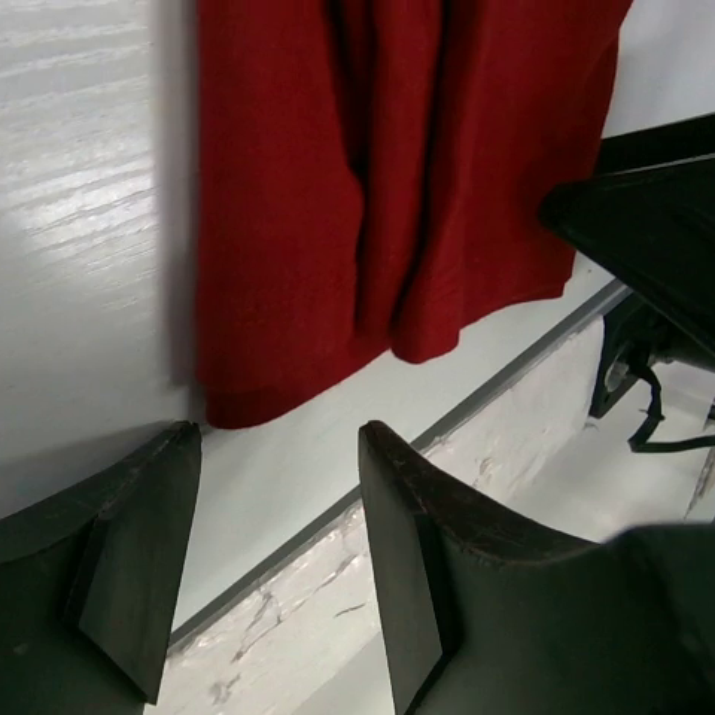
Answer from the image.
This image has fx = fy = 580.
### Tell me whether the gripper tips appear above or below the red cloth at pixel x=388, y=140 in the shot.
below

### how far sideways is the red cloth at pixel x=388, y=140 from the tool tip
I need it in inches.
right by 1.1 in

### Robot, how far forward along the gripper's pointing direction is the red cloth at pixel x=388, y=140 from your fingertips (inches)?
approx. 1.7 in

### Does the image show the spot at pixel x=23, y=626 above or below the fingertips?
below

